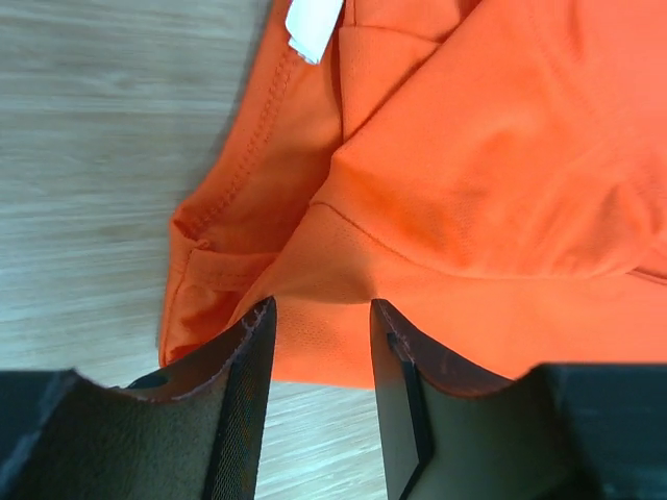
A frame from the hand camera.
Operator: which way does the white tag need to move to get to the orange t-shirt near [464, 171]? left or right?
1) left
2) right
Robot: 2
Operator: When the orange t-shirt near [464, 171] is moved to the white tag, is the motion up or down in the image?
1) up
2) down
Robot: 1
